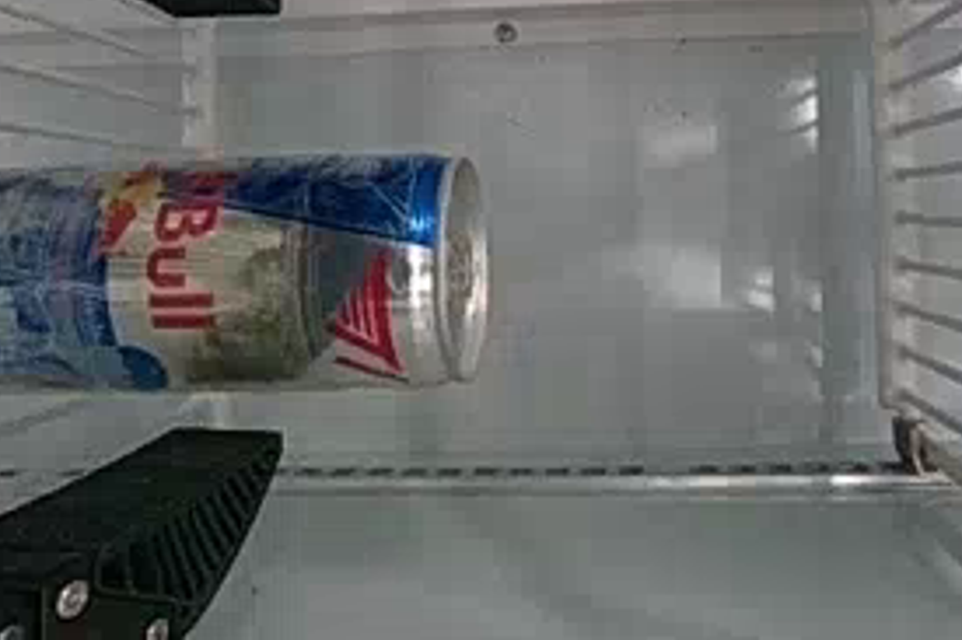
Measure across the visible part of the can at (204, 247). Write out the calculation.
Actual size ≈ 4.7 cm
Endpoints: (202, 161), (208, 381)
Apparent size = √((208 − 202)² + (381 − 161)²) = 220 px
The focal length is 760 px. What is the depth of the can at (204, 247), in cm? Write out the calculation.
Distance from the camera = focal length × actual size / apparent size = 760 × 4.7 / 220 = 16.2 cm
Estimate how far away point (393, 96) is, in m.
0.317
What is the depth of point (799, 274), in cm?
30.6
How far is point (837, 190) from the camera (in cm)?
30.5
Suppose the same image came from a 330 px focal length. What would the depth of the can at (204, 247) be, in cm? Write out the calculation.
Distance from the camera = focal length × actual size / apparent size = 330 × 4.7 / 220 = 7.0 cm
